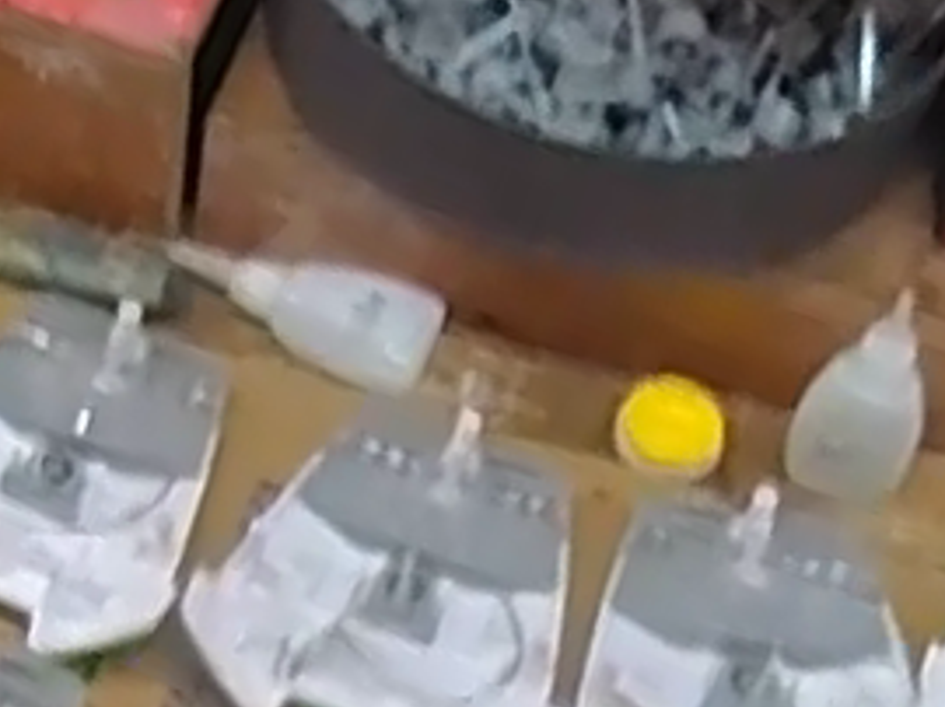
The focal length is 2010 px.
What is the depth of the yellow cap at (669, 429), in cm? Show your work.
Opposite edges: (611, 428), (728, 428)
Real size ≈ 3.6 cm
Size in pixels = 728 - 611 = 117 px
Depth = focal length × real size / size in pixels = 2010 × 3.6 / 117 = 61.8 cm
